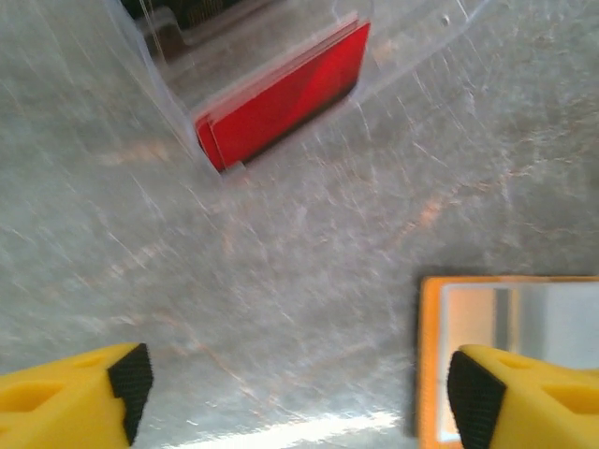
As seen in the photo, which lies farther from the camera: the spot at pixel x=350, y=268 or the spot at pixel x=563, y=168? Answer in a sentence.
The spot at pixel x=563, y=168 is more distant.

As seen in the photo, which lies farther from the camera: the spot at pixel x=222, y=332 or the spot at pixel x=492, y=157? Answer in a sentence.
The spot at pixel x=492, y=157 is more distant.

As seen in the photo, which lies farther from the camera: the spot at pixel x=197, y=206 or the spot at pixel x=458, y=299? Answer in a sentence.
The spot at pixel x=458, y=299 is more distant.

Give the depth of the spot at pixel x=426, y=116 relative to the camera. Give it in mm. Answer in a sentence.
It's about 228 mm away.

